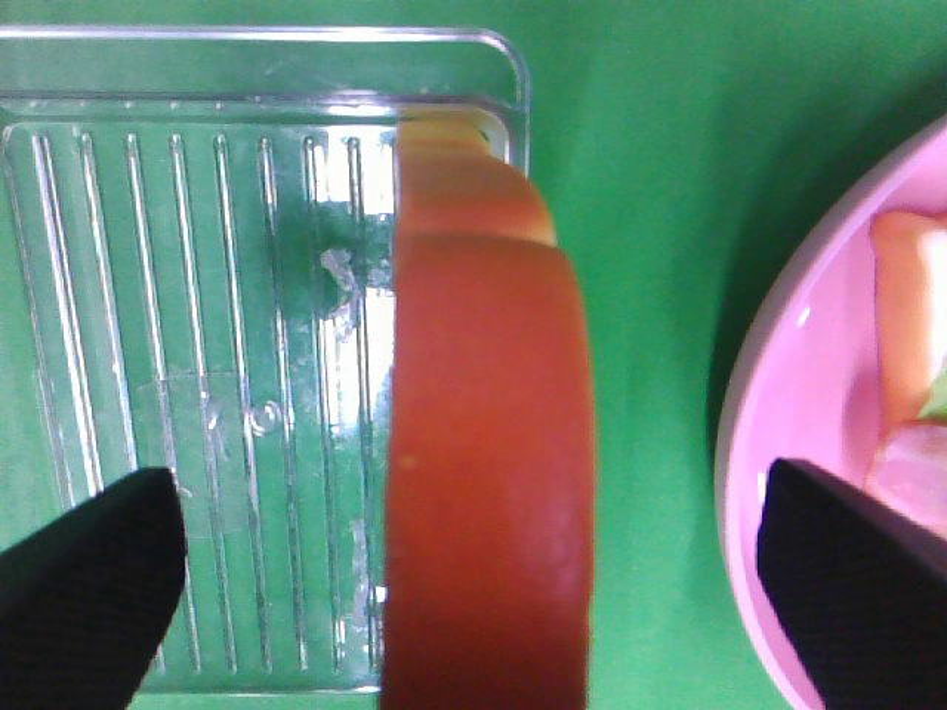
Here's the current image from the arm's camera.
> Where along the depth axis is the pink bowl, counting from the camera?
Close to 19.9 cm.
